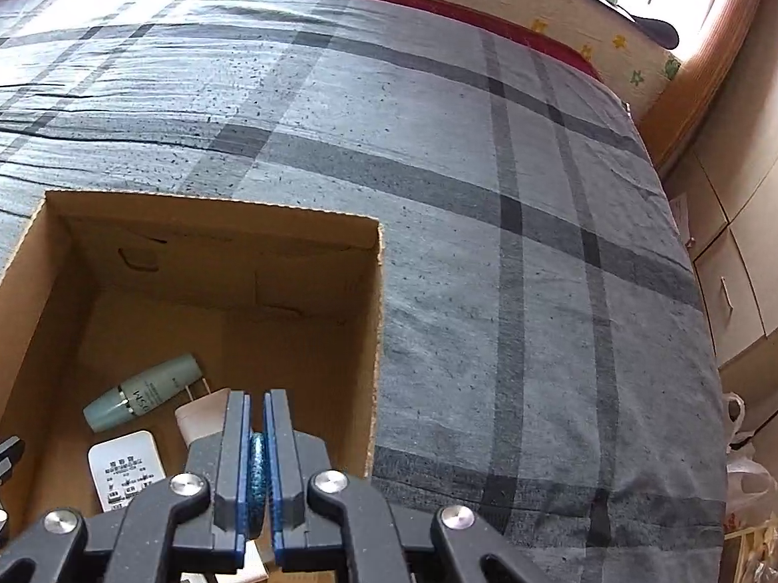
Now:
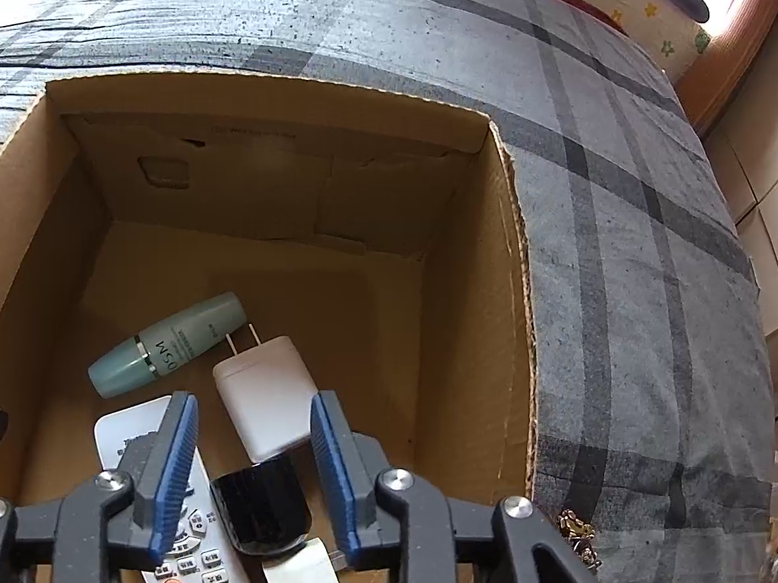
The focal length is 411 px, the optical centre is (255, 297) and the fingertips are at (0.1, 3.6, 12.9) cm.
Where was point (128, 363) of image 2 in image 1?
[113, 406]
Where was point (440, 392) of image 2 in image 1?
[345, 432]
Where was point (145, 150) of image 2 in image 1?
[124, 244]
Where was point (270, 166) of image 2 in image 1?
[218, 256]
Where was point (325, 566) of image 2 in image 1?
[255, 559]
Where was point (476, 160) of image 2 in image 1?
[372, 253]
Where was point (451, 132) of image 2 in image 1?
[349, 234]
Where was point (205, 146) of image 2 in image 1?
[168, 243]
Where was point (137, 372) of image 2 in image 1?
[120, 413]
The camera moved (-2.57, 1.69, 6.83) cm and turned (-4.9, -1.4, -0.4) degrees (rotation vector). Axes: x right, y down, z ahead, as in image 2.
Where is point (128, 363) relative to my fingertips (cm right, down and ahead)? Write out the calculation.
In image 1: (113, 406)
Lens distortion: small
Without the rotation = (113, 406) rotated by (4.9, 1.4, 0.4) degrees = (126, 367)
Disparity in y = 367 - 363 = 4 px, too small to triangulate
Depth ~ 19.5 cm
Right of the camera ~ -6.3 cm
Down from the camera ~ 3.3 cm
From the fingertips = (right, down, depth) - fingertips = (-6.3, 3.3, 19.5) - (0.1, 3.6, 12.9) = (-6.4, -0.3, 6.6) cm
Would the fingertips close on that exact spot? no
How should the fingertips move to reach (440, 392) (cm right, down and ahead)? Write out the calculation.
In image 1: (345, 432)
Lens distortion: too large to triangulate
Depth ~ 17.4 cm
Right of the camera ~ 8.6 cm
Down from the camera ~ 4.5 cm
From the fingertips = (right, down, depth) - fingertips = (8.6, 4.5, 17.4) - (0.1, 3.6, 12.9) = (8.5, 0.9, 4.5) cm
Would the fingertips close on that exact spot? no
